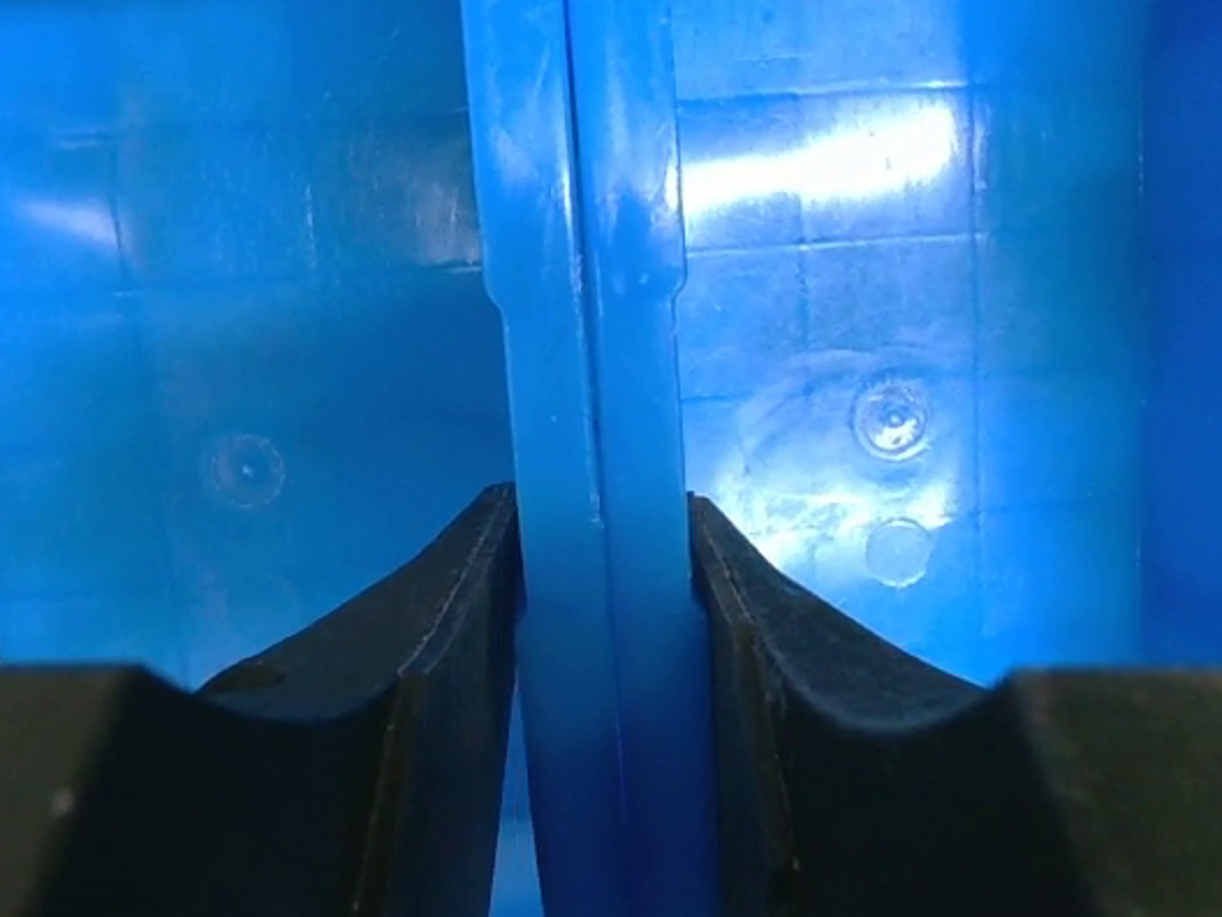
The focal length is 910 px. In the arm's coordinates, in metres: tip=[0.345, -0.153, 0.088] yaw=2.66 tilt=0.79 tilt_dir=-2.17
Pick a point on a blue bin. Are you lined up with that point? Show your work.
Blue bin: pixel (889, 197)
Spot straight below the gripper: (603, 514)
Gap right in the image ≈ 0.070 m
Gap up in the image ≈ 0.059 m
Image right, in the arm's axes = (cos(yaw), sin(yaw)) = (cos(2.66), sin(2.66)) = (-0.886, 0.463)
Image up, in the arm's axes = (-sin(yaw), cos(yaw)) = (-0.463, -0.886)
Move = gap right · image right + gap up · image up = 0.070 · (-0.886, 0.463) + 0.059 · (-0.463, -0.886) = (-0.089, -0.020) m
New position = tip + move = (0.345, -0.153) + (-0.089, -0.020) = (0.256, -0.173) m
Distance to move = √((-0.089)² + (-0.020)²) = 0.091 m
Lined up (within 0.02 m)? 0.091 ≥ 0.02, so no
